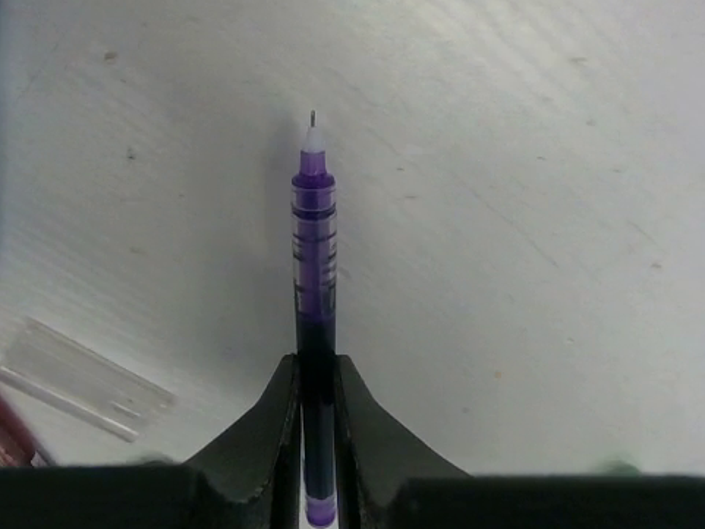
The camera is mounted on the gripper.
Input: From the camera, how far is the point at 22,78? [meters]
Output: Maybe 0.116m.
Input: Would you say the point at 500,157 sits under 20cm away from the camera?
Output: yes
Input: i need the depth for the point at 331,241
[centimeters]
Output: 12.5cm.
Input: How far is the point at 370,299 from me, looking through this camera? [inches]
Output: Roughly 5.9in.
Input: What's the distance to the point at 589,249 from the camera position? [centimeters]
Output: I'd estimate 15.3cm.
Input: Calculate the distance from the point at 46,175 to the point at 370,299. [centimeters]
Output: Around 8.2cm, point to point.
